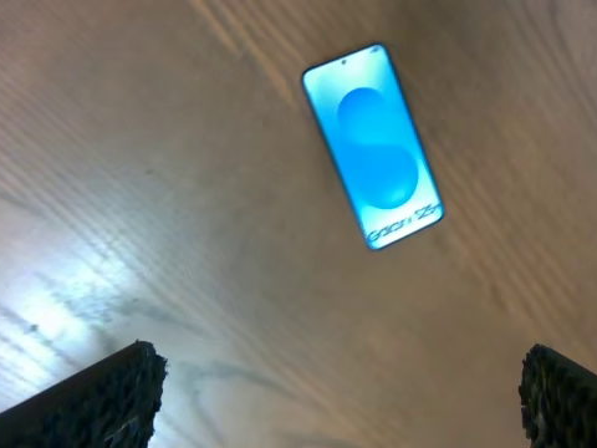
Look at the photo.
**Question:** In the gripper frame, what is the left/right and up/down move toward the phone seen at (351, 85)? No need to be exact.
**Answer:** right 1 cm / up 3 cm

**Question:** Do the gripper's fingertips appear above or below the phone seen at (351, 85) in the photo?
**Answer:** below

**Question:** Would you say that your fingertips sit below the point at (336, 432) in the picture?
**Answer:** no

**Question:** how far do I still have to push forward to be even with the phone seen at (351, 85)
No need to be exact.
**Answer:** ~27 cm

